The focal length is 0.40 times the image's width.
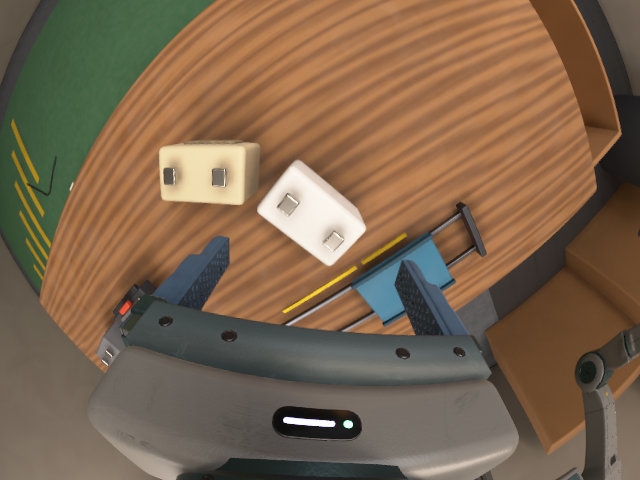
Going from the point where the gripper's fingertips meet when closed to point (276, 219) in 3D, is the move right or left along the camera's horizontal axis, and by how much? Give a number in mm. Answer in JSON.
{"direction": "left", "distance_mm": 39}

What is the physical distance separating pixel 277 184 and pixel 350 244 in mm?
94

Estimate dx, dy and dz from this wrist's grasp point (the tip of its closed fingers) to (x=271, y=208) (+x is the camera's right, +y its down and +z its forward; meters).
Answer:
(-0.044, -0.045, 0.083)

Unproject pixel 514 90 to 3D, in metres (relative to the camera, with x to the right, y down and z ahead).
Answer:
(0.271, -0.209, 0.245)

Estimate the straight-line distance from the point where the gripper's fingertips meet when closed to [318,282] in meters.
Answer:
0.20

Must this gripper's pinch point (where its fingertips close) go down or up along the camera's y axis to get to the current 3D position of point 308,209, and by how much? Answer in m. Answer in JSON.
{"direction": "up", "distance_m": 0.044}

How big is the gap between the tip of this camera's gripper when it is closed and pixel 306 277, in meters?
0.20

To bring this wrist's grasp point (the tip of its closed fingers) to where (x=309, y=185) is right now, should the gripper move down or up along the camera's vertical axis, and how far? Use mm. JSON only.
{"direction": "up", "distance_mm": 65}

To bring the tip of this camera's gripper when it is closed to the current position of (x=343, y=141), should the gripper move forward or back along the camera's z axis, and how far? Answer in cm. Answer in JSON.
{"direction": "forward", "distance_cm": 12.3}

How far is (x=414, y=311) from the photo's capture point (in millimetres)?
130

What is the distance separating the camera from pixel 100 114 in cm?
89.7

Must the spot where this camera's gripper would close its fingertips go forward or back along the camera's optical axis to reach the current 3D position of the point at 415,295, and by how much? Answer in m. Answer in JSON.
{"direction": "back", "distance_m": 0.030}

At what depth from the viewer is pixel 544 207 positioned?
311 millimetres

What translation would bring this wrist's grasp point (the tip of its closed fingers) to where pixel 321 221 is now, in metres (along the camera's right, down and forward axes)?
(0.005, -0.032, 0.088)

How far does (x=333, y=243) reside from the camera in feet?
0.82

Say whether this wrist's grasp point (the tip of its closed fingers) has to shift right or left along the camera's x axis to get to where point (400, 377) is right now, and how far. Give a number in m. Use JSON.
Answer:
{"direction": "right", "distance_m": 0.025}

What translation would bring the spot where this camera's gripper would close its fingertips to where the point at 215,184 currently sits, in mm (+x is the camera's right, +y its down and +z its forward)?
(-95, -66, 62)

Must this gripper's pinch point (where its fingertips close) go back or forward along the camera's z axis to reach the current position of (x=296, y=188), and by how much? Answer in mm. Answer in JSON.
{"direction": "forward", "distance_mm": 75}

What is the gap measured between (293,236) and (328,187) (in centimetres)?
6.7

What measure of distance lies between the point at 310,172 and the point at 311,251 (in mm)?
85
